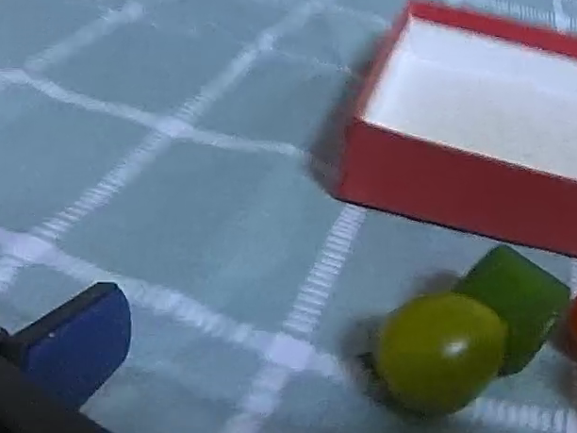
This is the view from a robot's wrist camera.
Input: Width across the green tomato at [441, 345], please.
Output: Approximately 3.4 centimetres.
